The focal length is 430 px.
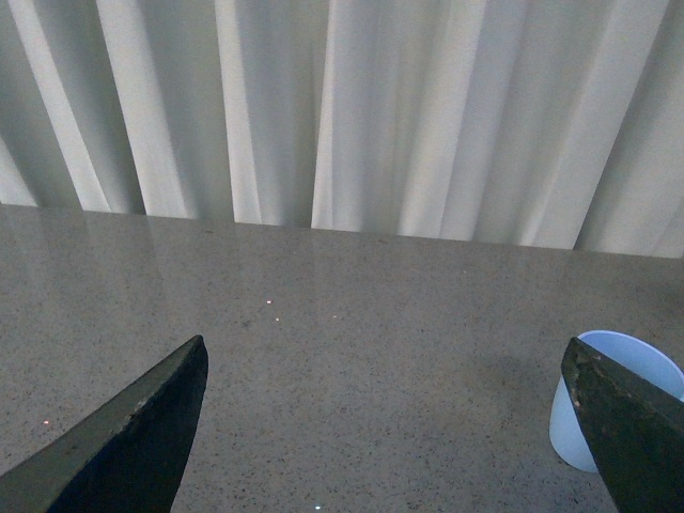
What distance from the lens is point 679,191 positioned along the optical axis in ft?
1.939

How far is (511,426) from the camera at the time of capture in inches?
15.02

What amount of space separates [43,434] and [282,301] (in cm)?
27.0

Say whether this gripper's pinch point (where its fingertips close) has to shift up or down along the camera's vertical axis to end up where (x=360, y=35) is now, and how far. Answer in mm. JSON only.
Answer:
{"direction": "up", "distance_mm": 302}

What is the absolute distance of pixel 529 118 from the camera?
58.7 centimetres

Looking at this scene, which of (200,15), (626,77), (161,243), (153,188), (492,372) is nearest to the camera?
(492,372)

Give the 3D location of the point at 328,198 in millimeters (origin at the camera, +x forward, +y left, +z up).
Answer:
(670, 20, 101)

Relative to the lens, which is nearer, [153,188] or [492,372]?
[492,372]

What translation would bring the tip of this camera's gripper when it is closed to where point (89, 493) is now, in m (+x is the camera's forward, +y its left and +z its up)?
(-0.041, 0.045, -0.012)

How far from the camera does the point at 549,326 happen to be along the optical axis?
1.654ft

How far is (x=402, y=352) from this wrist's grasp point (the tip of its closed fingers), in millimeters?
373

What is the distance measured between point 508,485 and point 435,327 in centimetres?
19.4

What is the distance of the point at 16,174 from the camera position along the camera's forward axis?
28.38 inches

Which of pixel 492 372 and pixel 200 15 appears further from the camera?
pixel 200 15

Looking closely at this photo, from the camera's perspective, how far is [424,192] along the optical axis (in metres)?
0.642

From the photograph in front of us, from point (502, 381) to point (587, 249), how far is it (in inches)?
14.83

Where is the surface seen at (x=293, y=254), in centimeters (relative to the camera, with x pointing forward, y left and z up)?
(63.6, 7.2, 1.1)

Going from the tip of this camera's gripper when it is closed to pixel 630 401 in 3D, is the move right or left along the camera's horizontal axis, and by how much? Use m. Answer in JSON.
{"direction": "right", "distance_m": 0.045}

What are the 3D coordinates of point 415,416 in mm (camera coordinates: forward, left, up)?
(390, -68, -141)

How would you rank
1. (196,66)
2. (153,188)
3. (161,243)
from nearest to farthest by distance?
(196,66) < (161,243) < (153,188)

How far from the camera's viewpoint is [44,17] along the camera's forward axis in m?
0.554

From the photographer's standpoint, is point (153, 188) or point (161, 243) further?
point (153, 188)

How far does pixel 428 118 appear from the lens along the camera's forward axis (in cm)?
58.2

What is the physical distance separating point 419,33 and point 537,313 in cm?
38.2

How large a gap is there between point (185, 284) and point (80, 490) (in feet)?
1.742

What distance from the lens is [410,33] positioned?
21.28 inches

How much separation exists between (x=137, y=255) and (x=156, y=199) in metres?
0.131
